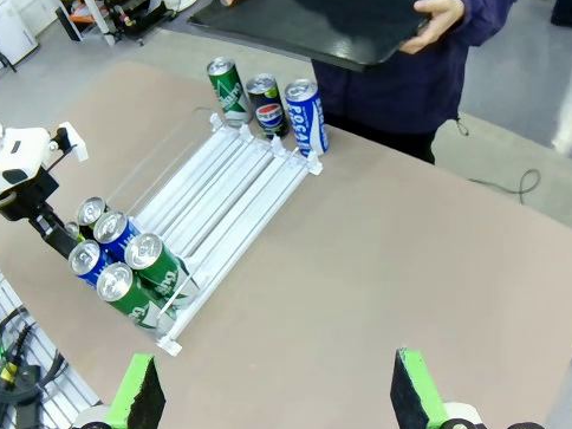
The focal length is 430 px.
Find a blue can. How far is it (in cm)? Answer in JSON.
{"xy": [303, 99], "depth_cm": 61.6}
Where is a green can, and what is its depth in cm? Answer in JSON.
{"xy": [221, 70], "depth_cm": 70.0}
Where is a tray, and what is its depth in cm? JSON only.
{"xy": [345, 19], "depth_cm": 60.4}
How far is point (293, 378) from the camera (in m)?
0.529
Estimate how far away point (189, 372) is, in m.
0.561
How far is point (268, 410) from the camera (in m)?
0.513
